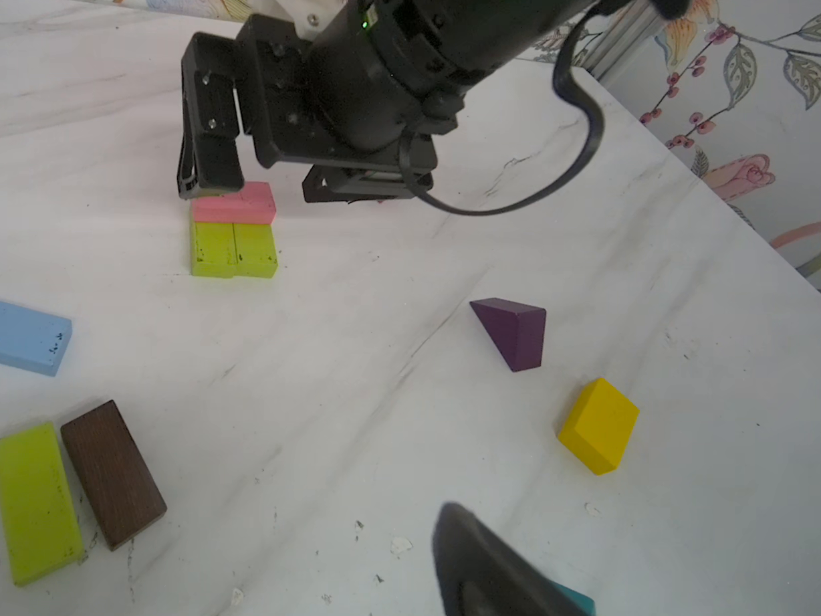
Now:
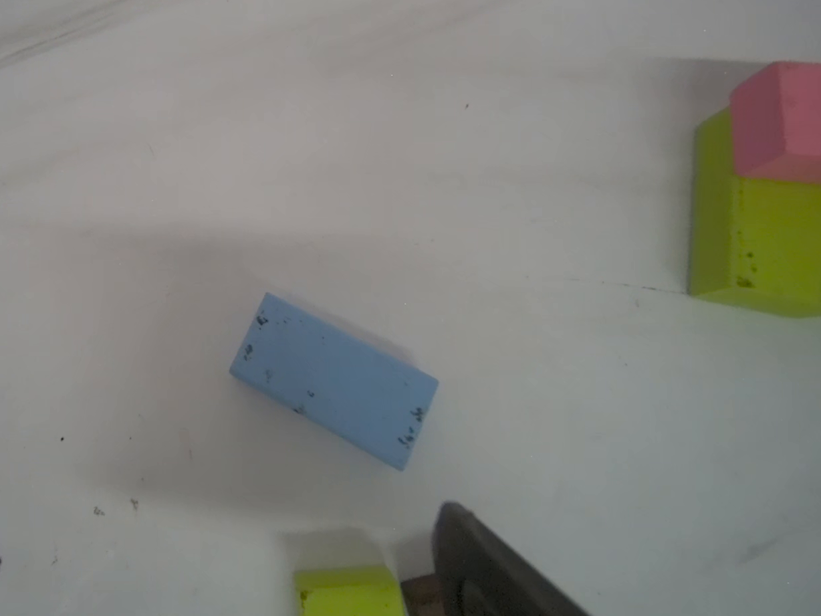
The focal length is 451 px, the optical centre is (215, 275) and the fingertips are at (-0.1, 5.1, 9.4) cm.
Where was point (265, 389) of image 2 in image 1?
out of view
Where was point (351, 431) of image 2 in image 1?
[21, 352]
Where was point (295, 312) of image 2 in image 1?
out of view
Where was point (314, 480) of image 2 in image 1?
[6, 397]
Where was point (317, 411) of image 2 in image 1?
[0, 348]
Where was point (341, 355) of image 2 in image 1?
[14, 316]
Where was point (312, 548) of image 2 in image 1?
[6, 434]
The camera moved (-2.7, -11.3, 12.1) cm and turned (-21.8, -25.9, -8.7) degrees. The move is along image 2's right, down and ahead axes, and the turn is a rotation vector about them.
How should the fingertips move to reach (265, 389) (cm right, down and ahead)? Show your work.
Same point in image 1: out of view, so can't triangulate
Depth by eye ≈ 14.7 cm
Right of the camera ≈ 1.6 cm
Down from the camera ≈ 3.5 cm
From the fingertips = (right, down, depth) - fingertips = (1.6, 3.5, 14.7) - (-0.1, 5.1, 9.4) = (1.7, -1.6, 5.3) cm
If I closed now, would that point be between the fingertips? no
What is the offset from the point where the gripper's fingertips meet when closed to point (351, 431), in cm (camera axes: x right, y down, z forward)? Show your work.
Same point in image 1: (21, 352)
Lens distortion: small
With the camera's turn undone = (21, 352) rotated by (21.8, 25.9, 8.7) degrees = (240, 163)
Disparity in y = 163 - 431 = -268 px
Pixels from centre = 163 - 275 = -112 px
Depth = (focal length · move down - pixels from centre · move ahead) / disparity = (451 · (-11.3) - (-112) · 12.1) / (-268) = (-5096.3 - (-1355.2)) / (-268) = -3741.1 / (-268) = 14.0 cm
Right of the camera ≈ 4.2 cm
Down from the camera ≈ 4.5 cm
From the fingertips = (right, down, depth) - fingertips = (4.2, 4.5, 14.0) - (-0.1, 5.1, 9.4) = (4.3, -0.6, 4.6) cm
If I closed now, would that point be between the fingertips? no
